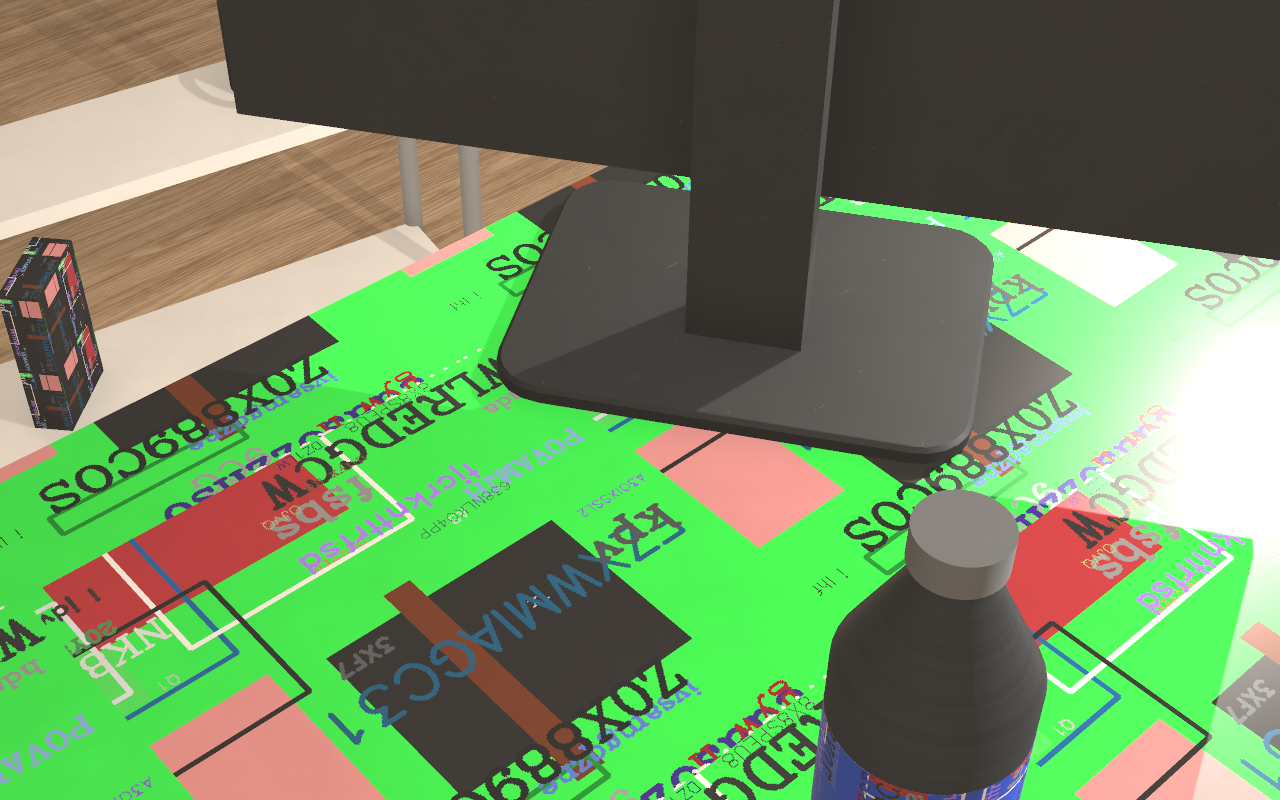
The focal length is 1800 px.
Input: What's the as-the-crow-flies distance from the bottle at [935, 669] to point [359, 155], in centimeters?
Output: 176.9 cm.
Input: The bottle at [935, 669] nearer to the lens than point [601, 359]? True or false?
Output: True.
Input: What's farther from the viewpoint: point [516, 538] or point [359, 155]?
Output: Point [359, 155].
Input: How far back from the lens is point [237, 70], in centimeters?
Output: 83.8 cm.
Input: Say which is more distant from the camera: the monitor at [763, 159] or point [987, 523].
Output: The monitor at [763, 159].
